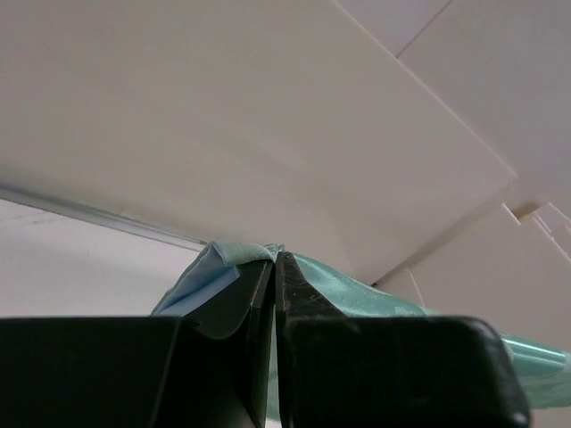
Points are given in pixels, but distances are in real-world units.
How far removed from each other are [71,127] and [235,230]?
39.2cm

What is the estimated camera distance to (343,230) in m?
0.897

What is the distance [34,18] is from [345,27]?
1.358 ft

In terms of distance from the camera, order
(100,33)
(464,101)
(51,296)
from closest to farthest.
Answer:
(100,33), (51,296), (464,101)

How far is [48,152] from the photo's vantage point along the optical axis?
1.928 feet

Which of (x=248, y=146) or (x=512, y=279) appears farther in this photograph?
(x=512, y=279)

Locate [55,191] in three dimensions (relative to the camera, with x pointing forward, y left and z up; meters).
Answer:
(0.650, 0.437, 0.052)

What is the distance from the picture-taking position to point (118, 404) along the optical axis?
2.9cm

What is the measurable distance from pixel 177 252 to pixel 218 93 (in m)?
0.366

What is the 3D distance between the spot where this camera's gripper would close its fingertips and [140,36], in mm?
464

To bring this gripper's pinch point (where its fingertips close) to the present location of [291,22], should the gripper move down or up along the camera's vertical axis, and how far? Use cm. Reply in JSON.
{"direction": "up", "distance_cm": 29.6}

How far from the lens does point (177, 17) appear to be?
0.463 metres

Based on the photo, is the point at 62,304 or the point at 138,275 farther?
the point at 138,275

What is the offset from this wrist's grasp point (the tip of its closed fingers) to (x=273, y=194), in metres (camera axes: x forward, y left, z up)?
(0.606, 0.026, 0.068)

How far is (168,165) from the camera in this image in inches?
25.60

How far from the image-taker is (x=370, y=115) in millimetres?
641

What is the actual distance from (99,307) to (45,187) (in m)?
0.250

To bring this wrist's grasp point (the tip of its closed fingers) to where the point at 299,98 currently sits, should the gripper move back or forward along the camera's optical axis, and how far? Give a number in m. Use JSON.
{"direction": "forward", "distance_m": 0.438}

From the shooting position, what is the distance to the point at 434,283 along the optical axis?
1.015m

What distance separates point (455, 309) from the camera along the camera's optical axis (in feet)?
3.089

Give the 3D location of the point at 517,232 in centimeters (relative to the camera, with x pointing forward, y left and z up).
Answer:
(87.0, -57.6, -3.3)

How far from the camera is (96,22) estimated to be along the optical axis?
0.452 m

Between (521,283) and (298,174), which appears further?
(521,283)

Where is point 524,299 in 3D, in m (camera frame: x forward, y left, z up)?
(0.818, -0.559, -0.190)

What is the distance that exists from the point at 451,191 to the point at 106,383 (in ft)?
3.037

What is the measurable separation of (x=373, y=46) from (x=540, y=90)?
15.24 inches

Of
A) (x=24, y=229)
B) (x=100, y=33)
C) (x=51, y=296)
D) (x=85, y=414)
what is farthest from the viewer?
(x=24, y=229)
